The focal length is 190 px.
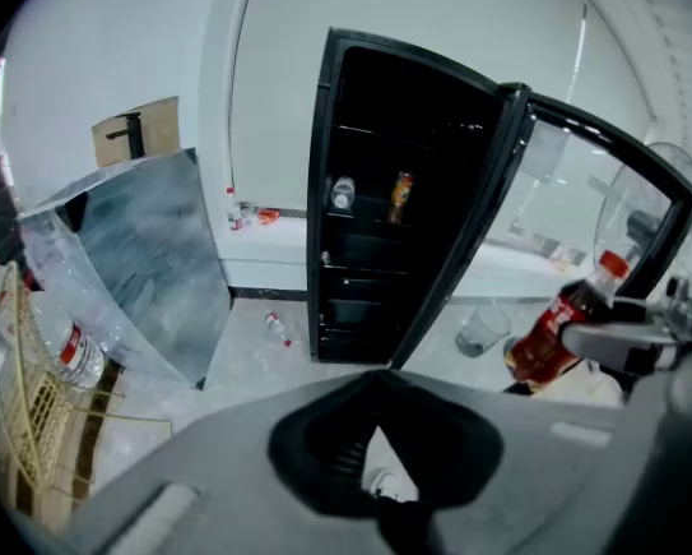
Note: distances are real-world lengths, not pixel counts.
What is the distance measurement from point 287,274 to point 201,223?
0.429 meters

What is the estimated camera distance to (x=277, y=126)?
0.659m

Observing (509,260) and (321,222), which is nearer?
(321,222)

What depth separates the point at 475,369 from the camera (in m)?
0.840

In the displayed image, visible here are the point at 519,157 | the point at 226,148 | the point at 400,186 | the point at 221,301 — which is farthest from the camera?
the point at 221,301

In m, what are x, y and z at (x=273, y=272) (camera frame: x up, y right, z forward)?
(0.024, -0.348, 0.908)

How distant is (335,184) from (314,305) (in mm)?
347

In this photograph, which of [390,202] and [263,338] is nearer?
[390,202]

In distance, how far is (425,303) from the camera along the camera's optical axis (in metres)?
0.520

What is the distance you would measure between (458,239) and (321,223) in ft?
1.006

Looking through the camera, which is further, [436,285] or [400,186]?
[400,186]

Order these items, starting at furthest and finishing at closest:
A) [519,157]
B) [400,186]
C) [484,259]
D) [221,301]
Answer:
[484,259]
[221,301]
[400,186]
[519,157]

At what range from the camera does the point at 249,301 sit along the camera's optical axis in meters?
0.997

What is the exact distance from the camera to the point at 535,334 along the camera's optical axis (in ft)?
0.439

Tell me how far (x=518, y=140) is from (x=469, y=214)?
177mm

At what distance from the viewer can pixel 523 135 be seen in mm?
211

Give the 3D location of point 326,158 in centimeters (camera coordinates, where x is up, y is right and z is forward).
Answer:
(21.9, -3.9, 32.6)

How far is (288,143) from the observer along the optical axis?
27.73 inches

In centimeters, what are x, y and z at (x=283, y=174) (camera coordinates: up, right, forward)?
(45.5, -28.5, 79.0)

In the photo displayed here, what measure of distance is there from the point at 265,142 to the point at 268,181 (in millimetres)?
174

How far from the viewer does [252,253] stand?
0.831 meters

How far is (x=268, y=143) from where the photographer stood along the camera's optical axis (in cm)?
70.3

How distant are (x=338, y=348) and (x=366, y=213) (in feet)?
1.886
